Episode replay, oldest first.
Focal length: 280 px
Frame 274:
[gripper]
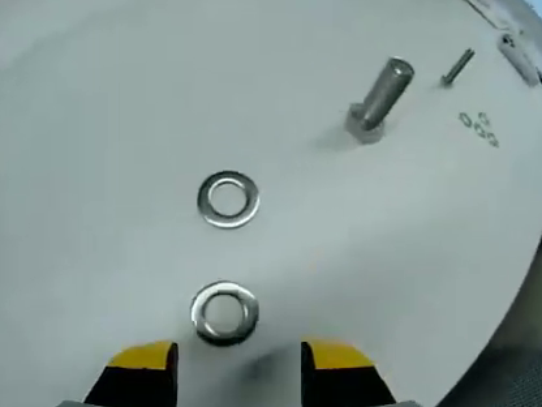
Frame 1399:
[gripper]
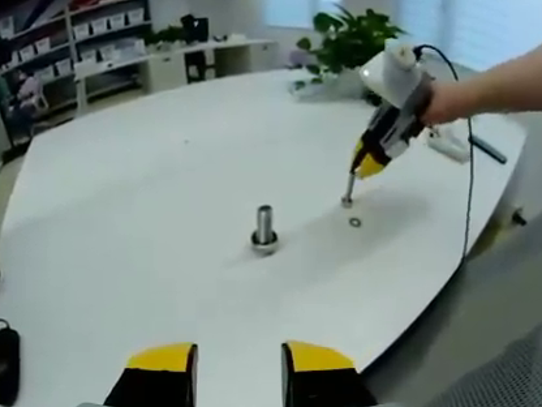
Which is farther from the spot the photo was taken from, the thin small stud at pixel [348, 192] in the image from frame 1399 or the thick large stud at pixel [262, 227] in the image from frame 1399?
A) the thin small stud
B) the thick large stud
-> A
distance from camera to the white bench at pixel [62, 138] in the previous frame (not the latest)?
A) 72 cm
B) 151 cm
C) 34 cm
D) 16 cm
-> D
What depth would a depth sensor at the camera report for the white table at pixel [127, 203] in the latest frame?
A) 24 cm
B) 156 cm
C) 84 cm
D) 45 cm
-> D
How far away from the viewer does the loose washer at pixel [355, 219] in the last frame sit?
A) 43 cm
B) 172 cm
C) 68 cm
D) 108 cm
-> A
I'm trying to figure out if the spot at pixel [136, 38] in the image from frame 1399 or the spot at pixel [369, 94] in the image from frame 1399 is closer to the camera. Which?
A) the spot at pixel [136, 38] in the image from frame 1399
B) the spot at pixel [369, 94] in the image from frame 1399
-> B
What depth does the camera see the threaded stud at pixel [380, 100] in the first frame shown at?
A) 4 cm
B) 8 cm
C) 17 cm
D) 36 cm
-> C
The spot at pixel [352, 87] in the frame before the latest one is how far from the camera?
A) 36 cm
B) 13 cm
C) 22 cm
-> C
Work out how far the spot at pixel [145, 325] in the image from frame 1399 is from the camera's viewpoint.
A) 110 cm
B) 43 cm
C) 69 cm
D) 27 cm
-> D
